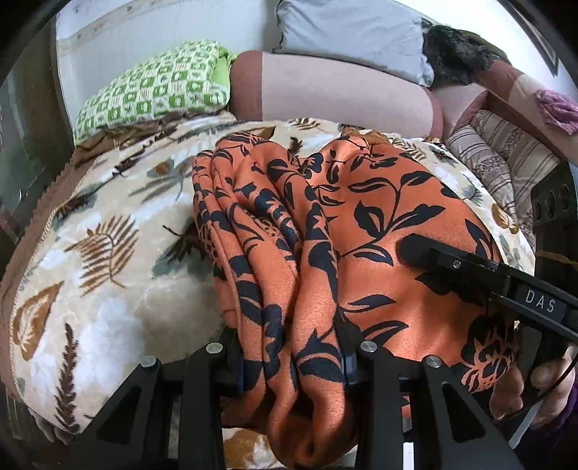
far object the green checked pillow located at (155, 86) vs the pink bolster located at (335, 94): pink bolster
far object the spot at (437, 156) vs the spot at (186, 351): spot at (437, 156)
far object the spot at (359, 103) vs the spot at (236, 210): spot at (359, 103)
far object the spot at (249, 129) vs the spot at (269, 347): spot at (249, 129)
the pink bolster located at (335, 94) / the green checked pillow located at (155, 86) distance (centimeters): 49.4
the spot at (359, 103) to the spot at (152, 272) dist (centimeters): 68.0
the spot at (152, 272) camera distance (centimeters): 20.3
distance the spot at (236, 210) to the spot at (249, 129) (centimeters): 43.7
